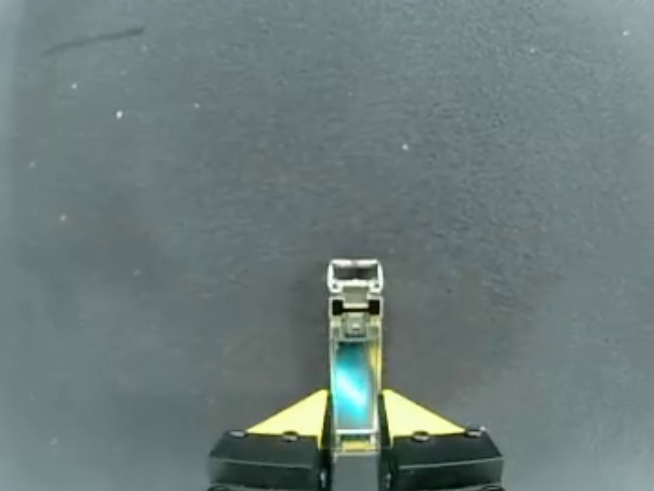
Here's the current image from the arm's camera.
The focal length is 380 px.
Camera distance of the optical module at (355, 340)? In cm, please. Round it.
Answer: The estimated depth of the optical module at (355, 340) from the camera is 10 cm.
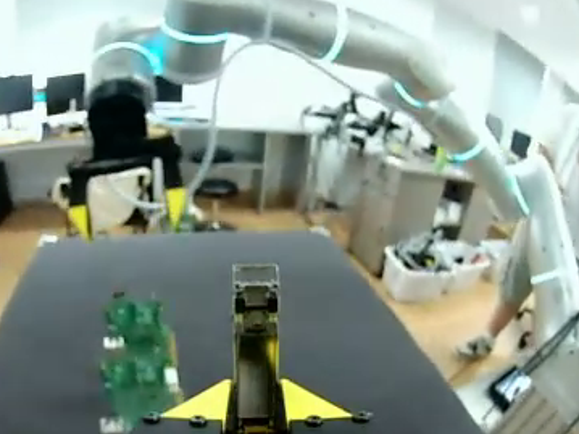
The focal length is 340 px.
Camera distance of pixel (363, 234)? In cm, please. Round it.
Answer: The estimated depth of pixel (363, 234) from the camera is 229 cm.
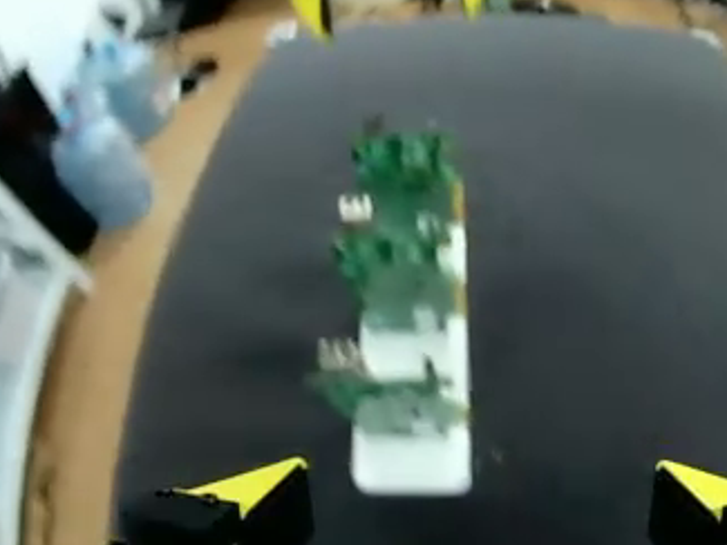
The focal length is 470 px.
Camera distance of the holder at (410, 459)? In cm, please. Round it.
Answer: The estimated depth of the holder at (410, 459) from the camera is 31 cm.
